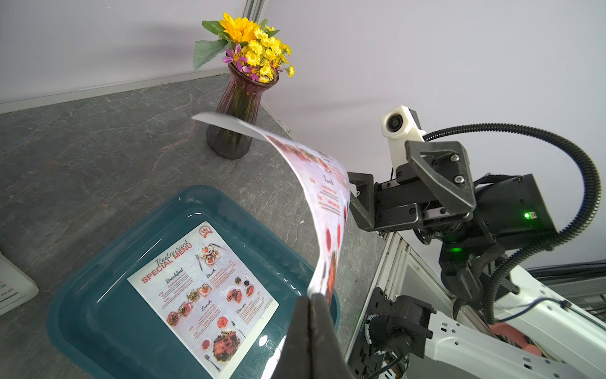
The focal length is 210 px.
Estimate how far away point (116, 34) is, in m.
0.42
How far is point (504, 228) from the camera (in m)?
0.21
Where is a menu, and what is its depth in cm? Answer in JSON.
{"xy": [209, 299], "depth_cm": 35.9}
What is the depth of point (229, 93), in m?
0.42
